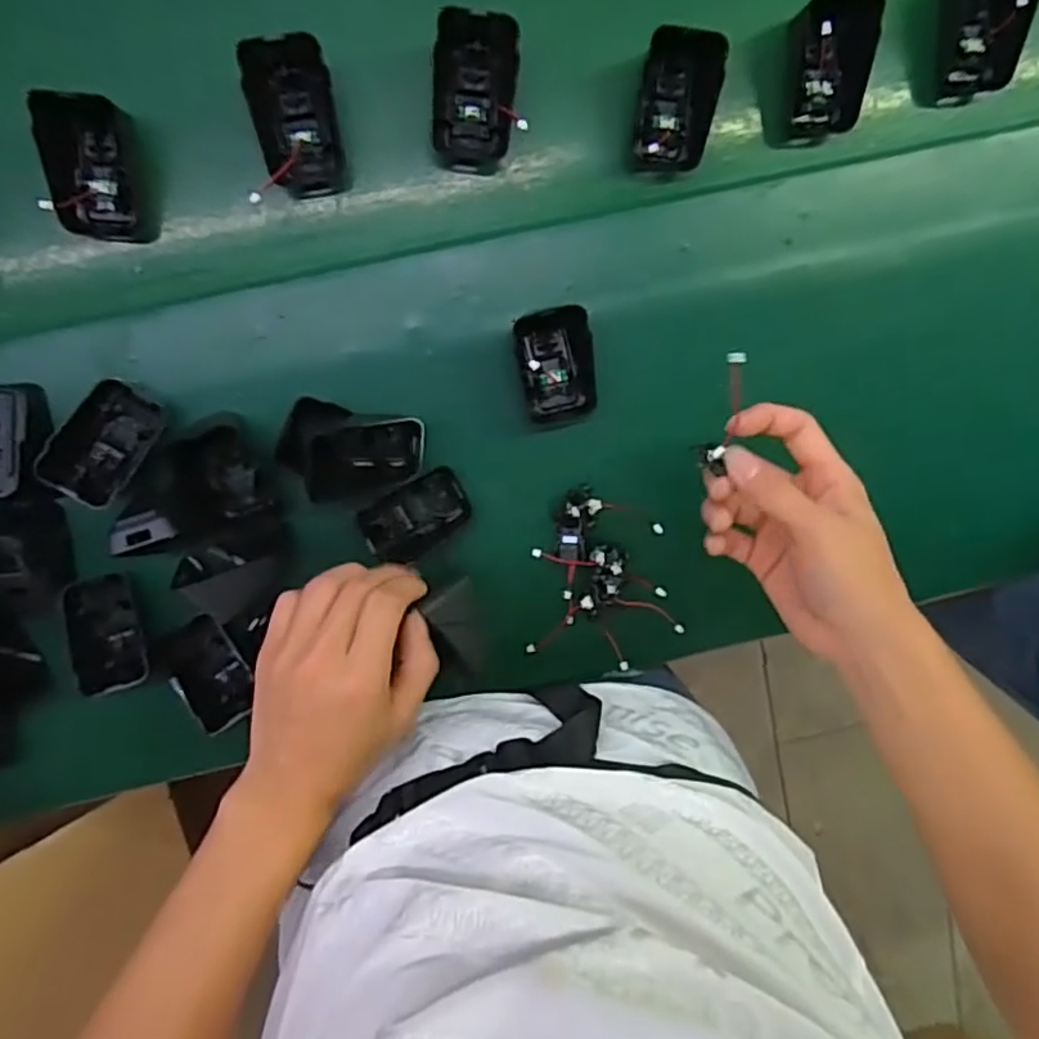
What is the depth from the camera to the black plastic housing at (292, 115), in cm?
40.6
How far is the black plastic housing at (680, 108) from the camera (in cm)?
42.1
